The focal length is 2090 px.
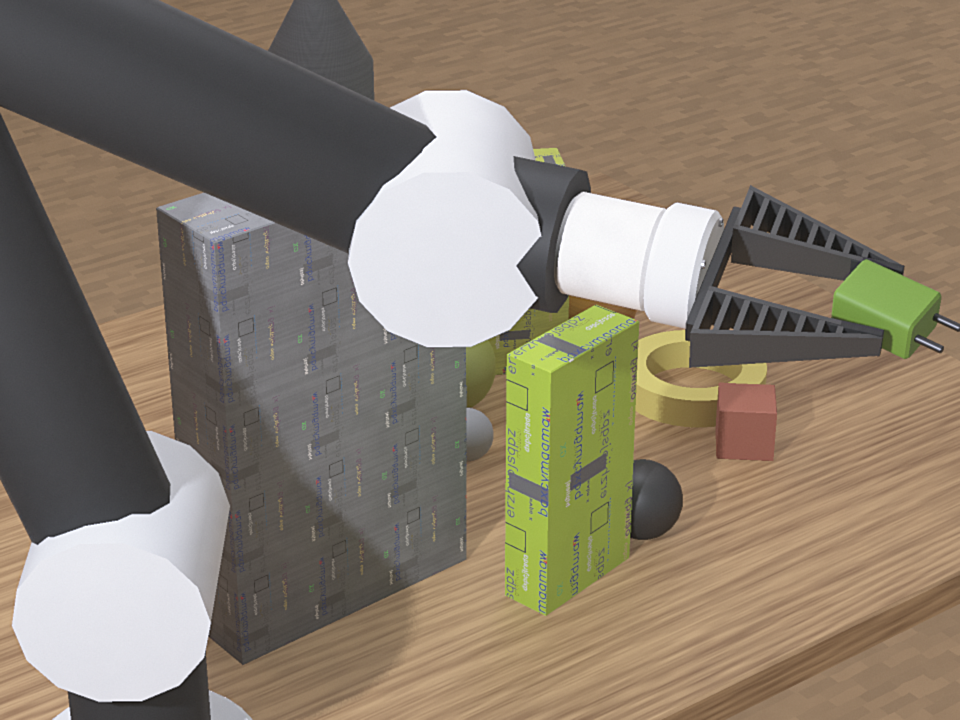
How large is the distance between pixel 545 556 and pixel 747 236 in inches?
13.24

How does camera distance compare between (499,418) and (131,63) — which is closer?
(131,63)

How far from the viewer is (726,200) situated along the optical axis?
390.3 cm

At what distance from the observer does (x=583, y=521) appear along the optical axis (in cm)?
139.1

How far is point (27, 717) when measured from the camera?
1.30 m

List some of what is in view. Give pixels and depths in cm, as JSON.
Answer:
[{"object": "box", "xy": [306, 426], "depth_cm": 130.3}, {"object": "ball", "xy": [654, 500], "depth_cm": 144.0}]

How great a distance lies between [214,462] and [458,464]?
7.59 inches

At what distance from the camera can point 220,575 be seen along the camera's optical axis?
1.33 m

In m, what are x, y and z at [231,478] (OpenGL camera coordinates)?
(-0.152, -0.073, -1.278)

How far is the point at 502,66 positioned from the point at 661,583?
3180 millimetres

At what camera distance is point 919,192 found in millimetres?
3936

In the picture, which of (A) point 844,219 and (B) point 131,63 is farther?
(A) point 844,219

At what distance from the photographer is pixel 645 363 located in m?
1.65

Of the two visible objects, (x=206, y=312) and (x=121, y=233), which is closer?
(x=206, y=312)

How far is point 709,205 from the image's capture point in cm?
388.3

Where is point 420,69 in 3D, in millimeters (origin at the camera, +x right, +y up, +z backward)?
(-128, 625, -4492)

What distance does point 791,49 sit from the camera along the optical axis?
4.60m

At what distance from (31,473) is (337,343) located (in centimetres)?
26.5
